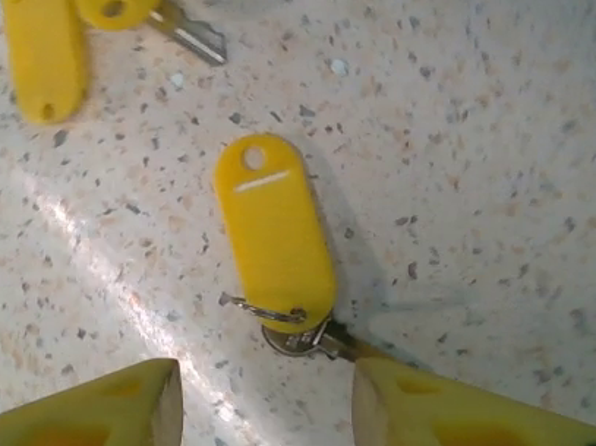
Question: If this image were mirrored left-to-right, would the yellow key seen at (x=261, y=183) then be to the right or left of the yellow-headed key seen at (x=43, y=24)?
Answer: left

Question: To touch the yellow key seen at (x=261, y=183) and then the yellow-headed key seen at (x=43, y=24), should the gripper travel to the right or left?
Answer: left

